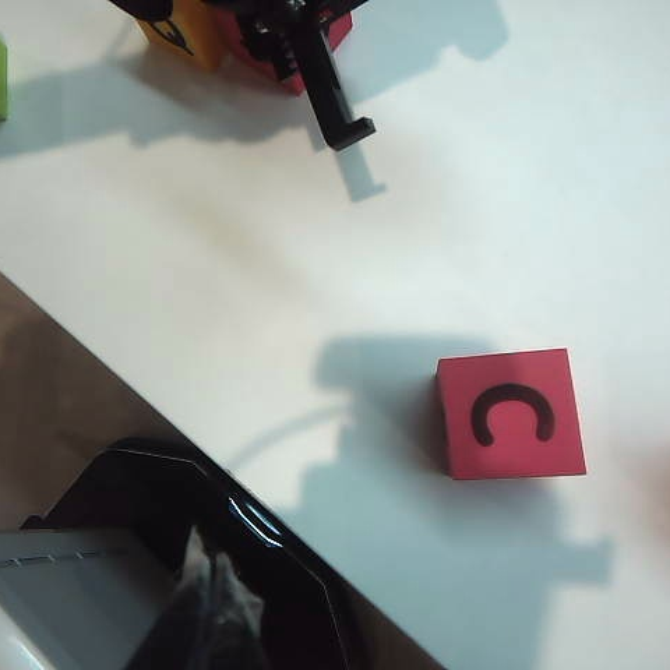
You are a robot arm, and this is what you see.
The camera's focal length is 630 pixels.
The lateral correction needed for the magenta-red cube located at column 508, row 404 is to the right.
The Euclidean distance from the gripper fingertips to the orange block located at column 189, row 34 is 31.8 centimetres.
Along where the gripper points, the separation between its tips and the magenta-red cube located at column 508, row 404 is 14.7 centimetres.
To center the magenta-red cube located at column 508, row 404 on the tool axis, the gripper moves 10.4 centimetres right and 8.0 centimetres down.
